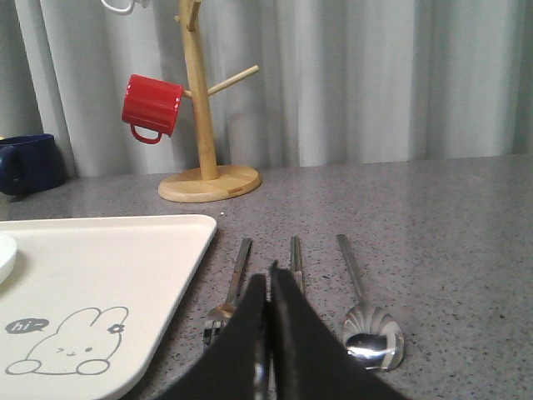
(1) When the tray @ <92, 293> is moved to the fork @ <219, 316>, does it go right or left in the photo?
Solution: Right
(2) left or right: which way does the spoon @ <372, 337> go to reach the fork @ <219, 316>?
Solution: Left
(3) Would the gripper's fingertips be past the spoon @ <372, 337> after a 0.2m push forward?
Solution: Yes
(4) Would a 0.055m advance of the gripper push its fingertips past the spot where they're even with the fork @ <219, 316>?
Solution: No
